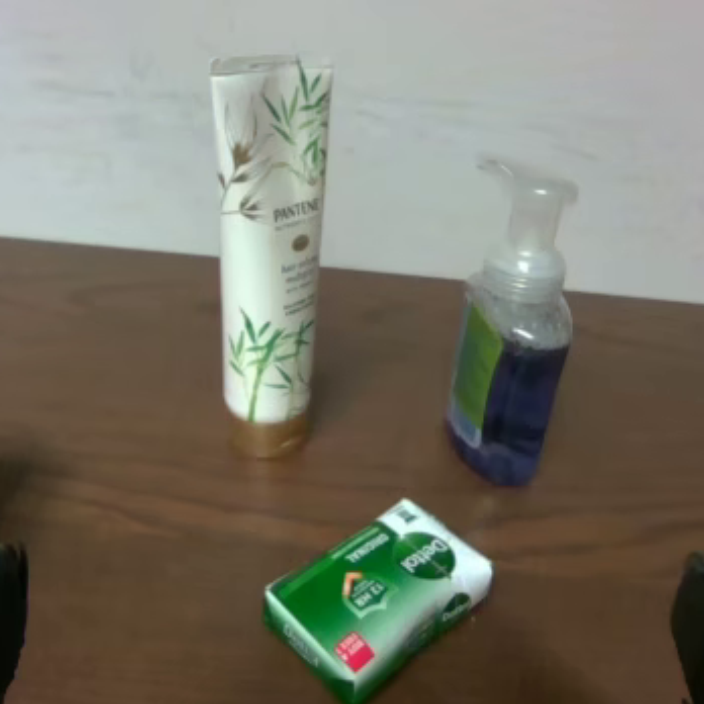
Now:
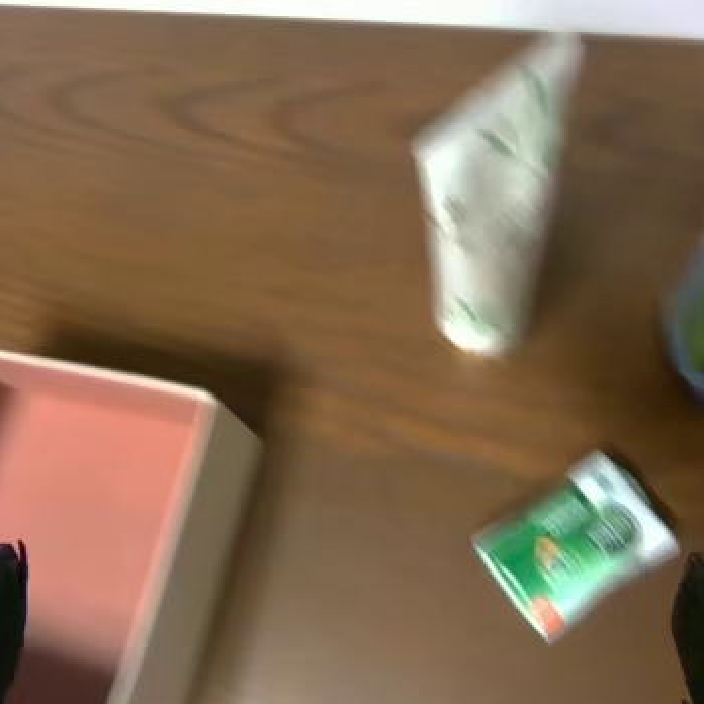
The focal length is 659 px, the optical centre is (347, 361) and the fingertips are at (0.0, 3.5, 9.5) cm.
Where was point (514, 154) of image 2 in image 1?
[286, 132]
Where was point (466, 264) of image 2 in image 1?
[248, 238]
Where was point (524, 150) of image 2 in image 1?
[294, 136]
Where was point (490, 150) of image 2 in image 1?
[265, 110]
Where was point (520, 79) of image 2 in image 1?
[294, 66]
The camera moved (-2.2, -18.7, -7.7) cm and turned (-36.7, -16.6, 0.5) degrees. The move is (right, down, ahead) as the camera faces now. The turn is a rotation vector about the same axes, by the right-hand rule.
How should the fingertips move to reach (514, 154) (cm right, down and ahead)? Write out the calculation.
In image 1: (286, 132)
Lens distortion: small
Corrected for the turn = (286, 132) rotated by (36.7, 16.6, -0.5) degrees = (506, -629)
Disparity in y = -629 − 154 = -783 px
Pixels from centre = -629 − 361 = -990 px
Depth = (focal length × move down − pixels from centre × move ahead) / disparity = (659 × (-18.7) − (-990) × (-7.7)) / (-783) = (-12323.3 − 7623) / (-783) = -19946.3 / (-783) = 25.5 cm
Right of the camera = (x − centre x) × depth / focal length = (514 − 347) × 25.5 / 659 = 6.5 cm
Down from the camera = (y − centre y) × depth / focal length = (154 − 361) × 25.5 / 659 = -8.0 cm
From the fingertips = (right, down, depth) − fingertips = (6.5, -8.0, 25.5) − (0.0, 3.5, 9.5) = (6.5, -11.5, 16.0) cm
Would the fingertips close on that exact spot? no
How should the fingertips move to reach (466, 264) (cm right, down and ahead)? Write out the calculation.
In image 1: (248, 238)
Lens distortion: small
Corrected for the turn = (248, 238) rotated by (36.7, 16.6, -0.5) degrees = (443, -354)
Disparity in y = -354 − 264 = -618 px
Pixels from centre = -354 − 361 = -715 px
Depth = (focal length × move down − pixels from centre × move ahead) / disparity = (659 × (-18.7) − (-715) × (-7.7)) / (-618) = (-12323.3 − 5505.5) / (-618) = -17828.8 / (-618) = 28.8 cm
Right of the camera = (x − centre x) × depth / focal length = (466 − 347) × 28.8 / 659 = 5.2 cm
Down from the camera = (y − centre y) × depth / focal length = (264 − 361) × 28.8 / 659 = -4.2 cm
From the fingertips = (right, down, depth) − fingertips = (5.2, -4.2, 28.8) − (0.0, 3.5, 9.5) = (5.2, -7.7, 19.3) cm
Would the fingertips close on that exact spot? no
